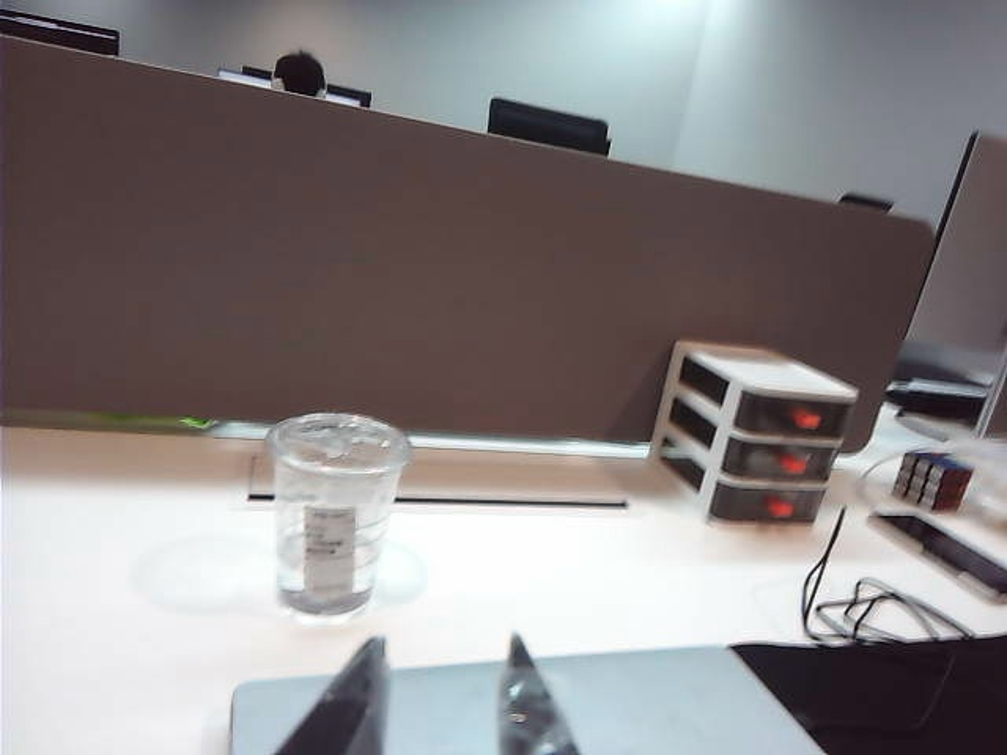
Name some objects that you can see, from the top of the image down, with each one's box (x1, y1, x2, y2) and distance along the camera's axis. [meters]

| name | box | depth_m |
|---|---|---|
| brown desk divider | [0, 38, 931, 448] | 0.646 |
| computer monitor | [488, 98, 610, 156] | 1.718 |
| clear plastic cup | [266, 414, 411, 617] | 0.437 |
| rubik's cube | [892, 451, 972, 511] | 0.867 |
| black cable | [801, 506, 974, 735] | 0.648 |
| black smartphone | [869, 514, 1007, 601] | 0.743 |
| black mat | [732, 635, 1007, 755] | 0.512 |
| gray laptop | [231, 648, 823, 755] | 0.436 |

